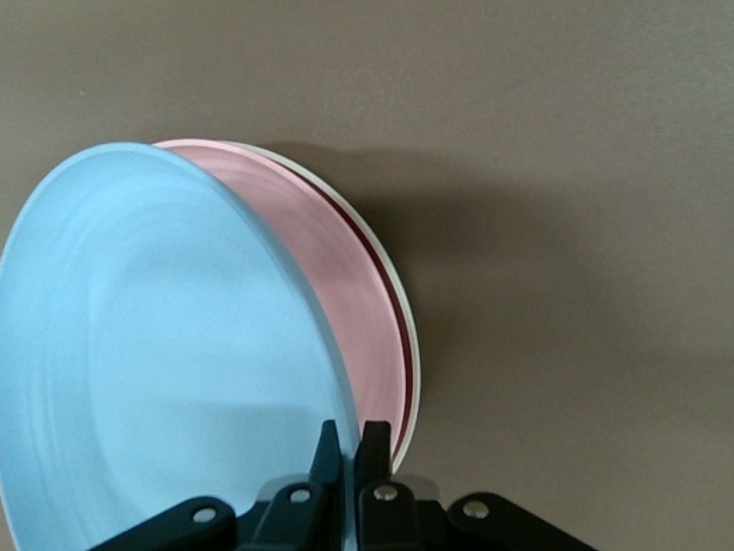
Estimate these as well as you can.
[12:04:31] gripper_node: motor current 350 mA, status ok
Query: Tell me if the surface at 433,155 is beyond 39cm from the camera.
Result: No.
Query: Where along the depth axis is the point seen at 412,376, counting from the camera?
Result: Approximately 23.1cm.
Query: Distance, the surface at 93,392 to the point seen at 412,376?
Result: Approximately 13.8cm.
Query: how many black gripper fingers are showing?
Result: two
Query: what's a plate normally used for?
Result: it's normally used for serving and eating food.
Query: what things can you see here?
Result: a stack of coloured plates and a black gripper on a plain brownish surface.
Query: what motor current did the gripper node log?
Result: 350 mA
